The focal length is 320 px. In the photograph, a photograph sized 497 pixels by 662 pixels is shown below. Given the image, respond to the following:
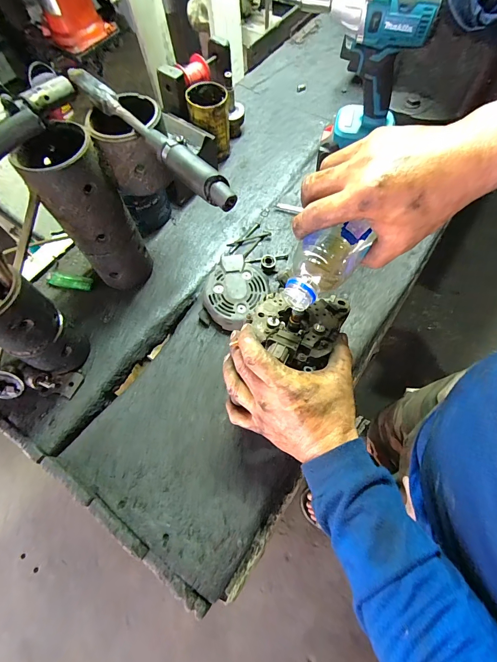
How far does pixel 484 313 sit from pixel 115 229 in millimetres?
1562

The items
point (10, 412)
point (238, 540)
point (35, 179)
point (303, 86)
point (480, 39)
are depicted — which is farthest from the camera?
point (303, 86)

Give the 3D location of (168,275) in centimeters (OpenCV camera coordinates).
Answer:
(-14.0, -9.7, 56.0)

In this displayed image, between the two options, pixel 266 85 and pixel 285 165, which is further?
pixel 266 85

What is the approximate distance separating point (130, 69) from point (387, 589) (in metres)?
1.32

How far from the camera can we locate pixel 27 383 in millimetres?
460

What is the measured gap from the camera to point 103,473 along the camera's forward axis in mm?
432

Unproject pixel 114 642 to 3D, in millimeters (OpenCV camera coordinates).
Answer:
(-397, 926, 956)

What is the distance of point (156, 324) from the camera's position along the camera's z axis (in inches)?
20.70

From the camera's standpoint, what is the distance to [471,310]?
141.5 centimetres

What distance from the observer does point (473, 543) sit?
9.42 inches

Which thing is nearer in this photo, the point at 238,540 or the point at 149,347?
the point at 238,540

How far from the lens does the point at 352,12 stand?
383 millimetres

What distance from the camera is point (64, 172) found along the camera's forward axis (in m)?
0.36

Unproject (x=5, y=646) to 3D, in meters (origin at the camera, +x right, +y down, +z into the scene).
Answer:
(-0.775, 1.009, 1.032)

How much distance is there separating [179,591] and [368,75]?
2.328 feet

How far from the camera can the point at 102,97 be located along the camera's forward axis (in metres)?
0.36

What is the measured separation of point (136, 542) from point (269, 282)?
16.25 inches

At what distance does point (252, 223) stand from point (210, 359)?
0.888 feet

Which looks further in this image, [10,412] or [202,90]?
[202,90]

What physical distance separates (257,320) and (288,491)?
0.820 feet

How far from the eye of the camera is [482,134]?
0.782 ft

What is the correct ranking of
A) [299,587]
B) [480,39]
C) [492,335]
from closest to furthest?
[480,39]
[299,587]
[492,335]
